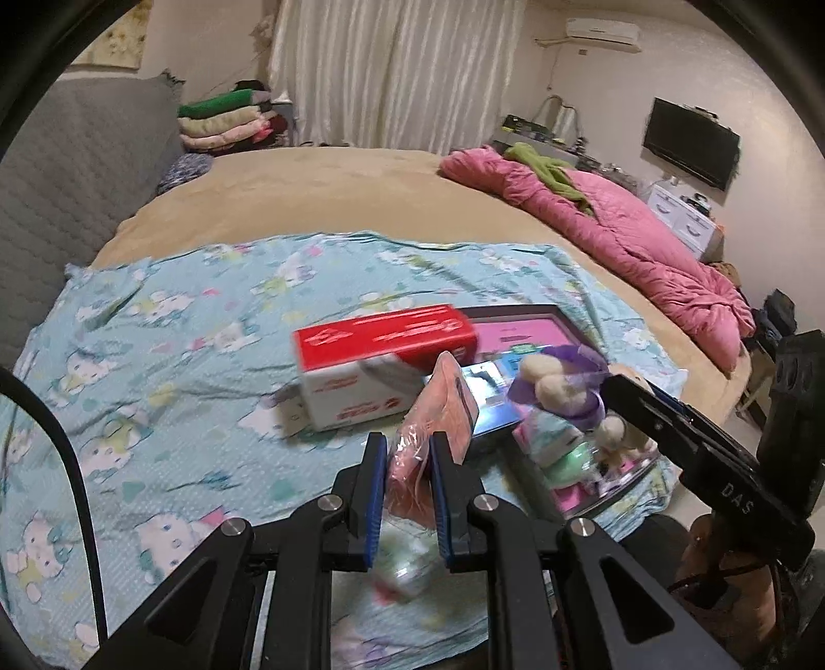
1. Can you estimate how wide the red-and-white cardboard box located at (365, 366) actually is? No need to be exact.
0.10 metres
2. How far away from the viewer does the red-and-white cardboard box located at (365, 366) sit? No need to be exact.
0.27 metres
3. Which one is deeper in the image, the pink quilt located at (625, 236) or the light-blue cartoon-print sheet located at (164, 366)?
the pink quilt
